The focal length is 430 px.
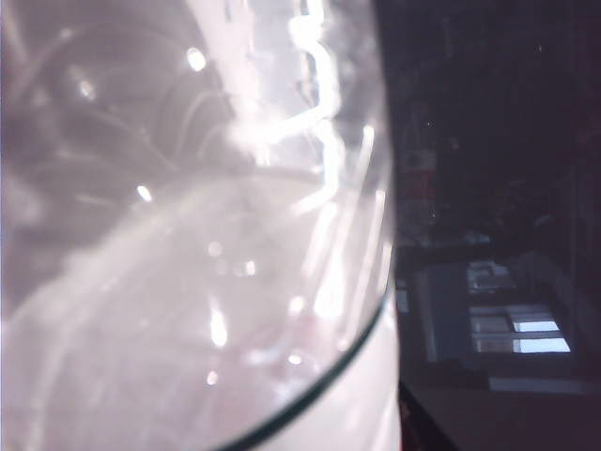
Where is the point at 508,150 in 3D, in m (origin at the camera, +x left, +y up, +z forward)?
(-0.199, 0.072, 0.422)

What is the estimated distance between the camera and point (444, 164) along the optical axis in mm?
436

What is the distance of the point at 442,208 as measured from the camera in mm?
441

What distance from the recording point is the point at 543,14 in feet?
1.307

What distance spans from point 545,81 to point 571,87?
2.3 cm

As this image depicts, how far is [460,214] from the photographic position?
17.27 inches

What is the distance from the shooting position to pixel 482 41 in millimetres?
415

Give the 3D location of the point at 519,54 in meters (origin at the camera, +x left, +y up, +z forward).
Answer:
(-0.204, 0.161, 0.409)

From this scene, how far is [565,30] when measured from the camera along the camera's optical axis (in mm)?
394

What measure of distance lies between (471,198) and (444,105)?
98 millimetres

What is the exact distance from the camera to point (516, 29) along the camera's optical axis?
40.6 cm

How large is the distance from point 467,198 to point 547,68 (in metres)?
0.140

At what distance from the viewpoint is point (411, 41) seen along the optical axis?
429mm

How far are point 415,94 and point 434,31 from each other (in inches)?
2.42

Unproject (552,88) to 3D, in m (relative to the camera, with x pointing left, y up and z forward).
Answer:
(-0.233, 0.128, 0.405)

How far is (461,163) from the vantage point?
17.07 inches
